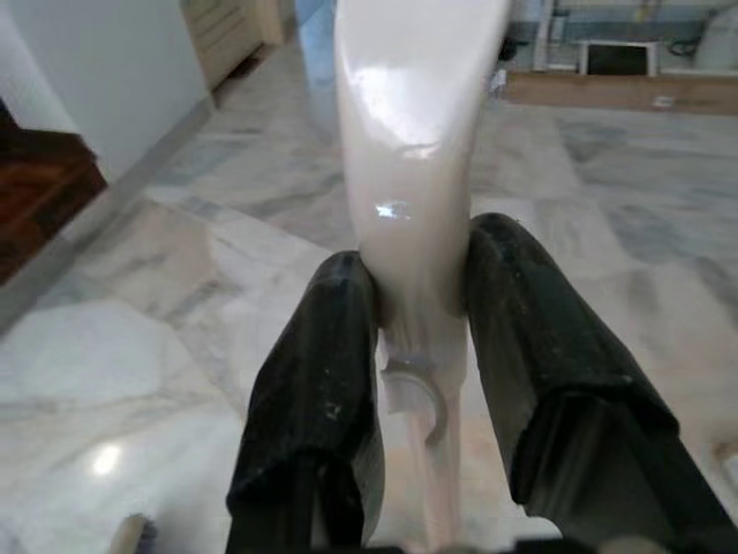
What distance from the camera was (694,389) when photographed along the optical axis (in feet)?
2.695

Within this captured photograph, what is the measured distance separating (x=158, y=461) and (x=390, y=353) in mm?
855

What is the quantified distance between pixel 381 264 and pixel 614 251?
43.64 inches

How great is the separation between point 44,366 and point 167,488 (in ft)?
1.338

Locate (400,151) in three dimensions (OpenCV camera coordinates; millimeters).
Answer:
(5, -19, 72)

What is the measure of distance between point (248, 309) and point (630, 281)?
0.811 meters

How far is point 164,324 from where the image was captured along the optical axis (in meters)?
1.005

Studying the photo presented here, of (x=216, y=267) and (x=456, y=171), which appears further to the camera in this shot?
(x=216, y=267)

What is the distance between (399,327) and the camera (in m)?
0.094

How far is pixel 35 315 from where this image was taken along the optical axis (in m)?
1.056

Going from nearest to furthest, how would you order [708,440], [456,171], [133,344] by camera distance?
[456,171] < [708,440] < [133,344]

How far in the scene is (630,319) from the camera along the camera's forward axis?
3.011 ft

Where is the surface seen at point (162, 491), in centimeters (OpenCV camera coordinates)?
(-34.5, 36.2, 77.7)

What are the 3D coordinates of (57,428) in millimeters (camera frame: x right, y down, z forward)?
(-574, 287, 861)

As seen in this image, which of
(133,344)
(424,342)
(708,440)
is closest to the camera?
(424,342)

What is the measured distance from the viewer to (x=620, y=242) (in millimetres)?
1069

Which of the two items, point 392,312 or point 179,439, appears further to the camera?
point 179,439

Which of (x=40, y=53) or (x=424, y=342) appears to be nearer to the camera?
(x=424, y=342)

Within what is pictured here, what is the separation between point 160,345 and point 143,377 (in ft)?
0.247

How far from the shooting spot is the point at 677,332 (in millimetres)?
891

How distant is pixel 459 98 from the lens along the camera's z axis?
0.231 ft

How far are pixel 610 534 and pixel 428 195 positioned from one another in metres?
0.073

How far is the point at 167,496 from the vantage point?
0.770 m
